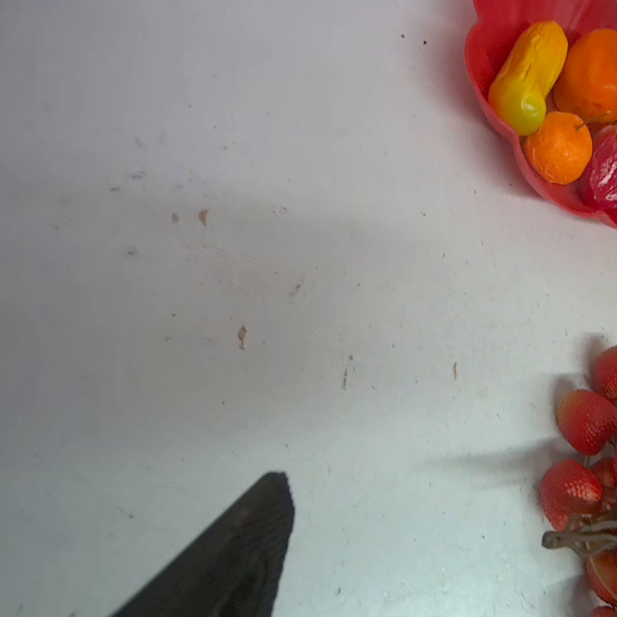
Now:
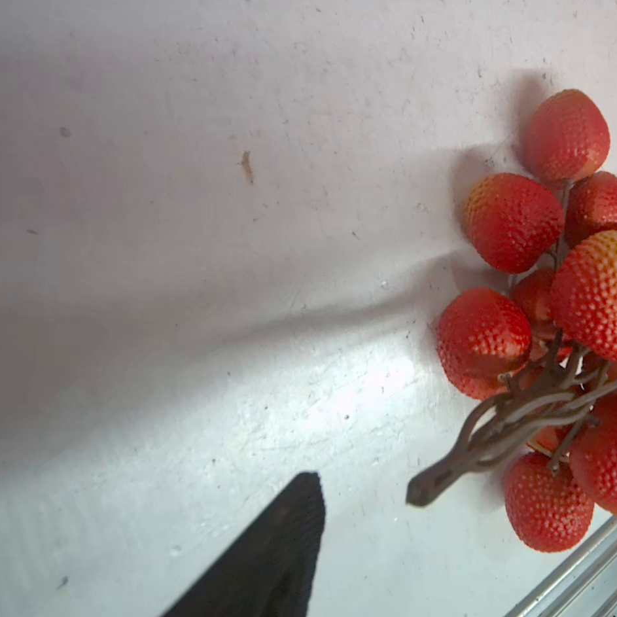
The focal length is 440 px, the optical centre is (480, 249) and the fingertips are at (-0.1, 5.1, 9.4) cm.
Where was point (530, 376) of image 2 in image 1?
[602, 516]
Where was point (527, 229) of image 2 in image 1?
[596, 421]
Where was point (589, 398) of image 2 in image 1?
out of view
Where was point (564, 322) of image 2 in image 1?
out of view
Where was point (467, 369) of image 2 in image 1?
[562, 507]
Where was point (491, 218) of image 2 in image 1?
[575, 414]
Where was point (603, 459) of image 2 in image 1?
out of view
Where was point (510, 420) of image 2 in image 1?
[593, 526]
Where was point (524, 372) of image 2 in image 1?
[598, 515]
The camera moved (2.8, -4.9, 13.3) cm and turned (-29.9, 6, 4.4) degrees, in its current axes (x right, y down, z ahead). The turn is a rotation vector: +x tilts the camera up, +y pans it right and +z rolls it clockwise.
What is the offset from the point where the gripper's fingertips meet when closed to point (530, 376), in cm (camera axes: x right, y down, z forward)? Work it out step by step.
Same point in image 1: (602, 516)
Lens distortion: small, but non-square pixels can throw off triangulation
Estimated depth ≈ 16.2 cm
Right of the camera ≈ 1.8 cm
Down from the camera ≈ 4.4 cm
From the fingertips = (right, down, depth) − fingertips = (1.8, 4.4, 16.2) − (-0.1, 5.1, 9.4) = (1.9, -0.7, 6.8) cm
Between the fingers? no
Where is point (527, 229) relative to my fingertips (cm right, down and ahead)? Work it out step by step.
Same point in image 1: (596, 421)
Lens distortion: small, but non-square pixels can throw off triangulation
Estimated depth ≈ 16.5 cm
Right of the camera = (x − centre x) × depth / focal length = (527 − 480) × 16.5 / 440 = 1.8 cm
Down from the camera = (y − centre y) × depth / focal length = (229 − 249) × 16.5 / 440 = -0.8 cm
From the fingertips = (right, down, depth) − fingertips = (1.8, -0.8, 16.5) − (-0.1, 5.1, 9.4) = (1.9, -5.9, 7.1) cm
Between the fingers? no
